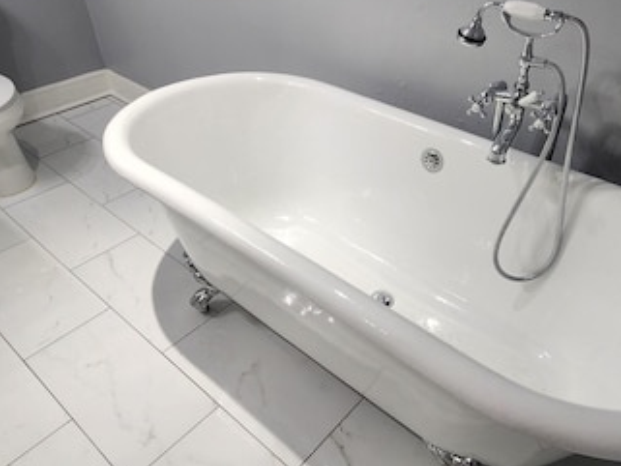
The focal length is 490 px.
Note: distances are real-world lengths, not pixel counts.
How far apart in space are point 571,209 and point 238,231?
0.71 metres

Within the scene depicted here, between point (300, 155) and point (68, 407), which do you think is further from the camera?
point (300, 155)

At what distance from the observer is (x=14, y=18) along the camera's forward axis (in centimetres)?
224

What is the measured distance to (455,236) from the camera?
4.14 ft

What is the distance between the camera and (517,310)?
3.86ft

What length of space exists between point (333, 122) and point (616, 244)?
803mm

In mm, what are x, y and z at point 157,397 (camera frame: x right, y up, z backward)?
(-370, -405, -1253)

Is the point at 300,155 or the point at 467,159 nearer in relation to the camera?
the point at 467,159

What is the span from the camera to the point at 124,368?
1.33m

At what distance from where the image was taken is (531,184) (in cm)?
103

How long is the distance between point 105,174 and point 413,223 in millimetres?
1343

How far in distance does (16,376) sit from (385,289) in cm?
98

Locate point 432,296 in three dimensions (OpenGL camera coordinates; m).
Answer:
(0.33, -0.17, -1.30)

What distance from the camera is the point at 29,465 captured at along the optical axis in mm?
1145

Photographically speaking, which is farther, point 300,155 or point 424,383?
point 300,155

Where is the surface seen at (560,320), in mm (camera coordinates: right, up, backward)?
(586, -202, -1101)

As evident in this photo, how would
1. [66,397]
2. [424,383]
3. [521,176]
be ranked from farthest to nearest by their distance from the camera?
[66,397] → [521,176] → [424,383]

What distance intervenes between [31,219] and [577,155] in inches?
70.8

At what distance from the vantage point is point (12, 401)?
4.19 ft

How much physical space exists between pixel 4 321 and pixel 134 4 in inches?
55.6

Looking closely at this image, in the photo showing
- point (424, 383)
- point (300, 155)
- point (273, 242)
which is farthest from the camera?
point (300, 155)

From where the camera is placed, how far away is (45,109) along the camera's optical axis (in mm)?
2502

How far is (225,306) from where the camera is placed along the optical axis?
147 cm
